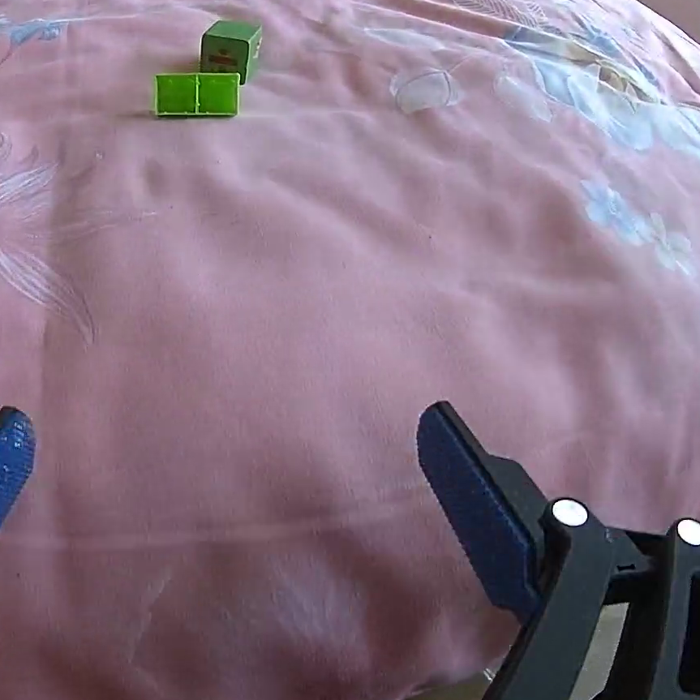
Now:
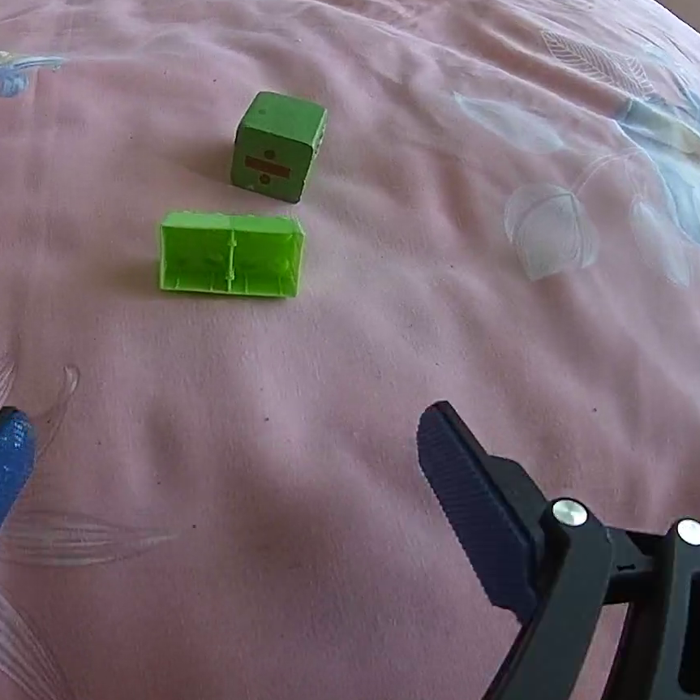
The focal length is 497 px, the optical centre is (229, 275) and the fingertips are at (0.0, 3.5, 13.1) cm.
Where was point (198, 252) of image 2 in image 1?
[176, 90]
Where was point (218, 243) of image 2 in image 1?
[189, 85]
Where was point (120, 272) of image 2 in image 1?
[129, 114]
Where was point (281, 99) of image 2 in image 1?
[230, 23]
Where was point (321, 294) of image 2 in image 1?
[256, 117]
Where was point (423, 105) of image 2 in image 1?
[338, 33]
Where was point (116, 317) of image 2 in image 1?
[127, 128]
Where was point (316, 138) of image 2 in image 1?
[252, 39]
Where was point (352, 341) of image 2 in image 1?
[274, 134]
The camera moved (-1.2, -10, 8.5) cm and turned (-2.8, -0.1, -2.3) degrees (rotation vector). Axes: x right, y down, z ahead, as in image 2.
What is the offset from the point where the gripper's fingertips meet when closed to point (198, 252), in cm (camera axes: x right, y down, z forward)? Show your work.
Same point in image 1: (176, 90)
Lens distortion: too large to triangulate
Estimated depth ≈ 15.1 cm
Right of the camera = (x - centre x) · depth / focal length = (198 - 229) · 15.1 / 497 = -0.9 cm
Down from the camera = (y - centre y) · depth / focal length = (252 - 275) · 15.1 / 497 = -0.7 cm
Offset = (right, down, depth) - fingertips = (-0.9, -0.7, 15.1) - (0.0, 3.5, 13.1) = (-0.9, -4.2, 2.0) cm
Between the fingers? no
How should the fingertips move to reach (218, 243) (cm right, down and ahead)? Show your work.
Same point in image 1: (189, 85)
Lens distortion: too large to triangulate
Estimated depth ≈ 14.9 cm
Right of the camera = (x - centre x) · depth / focal length = (218 - 229) · 14.9 / 497 = -0.3 cm
Down from the camera = (y - centre y) · depth / focal length = (243 - 275) · 14.9 / 497 = -1.0 cm
Offset = (right, down, depth) - fingertips = (-0.3, -1.0, 14.9) - (0.0, 3.5, 13.1) = (-0.3, -4.5, 1.8) cm
Between the fingers? no
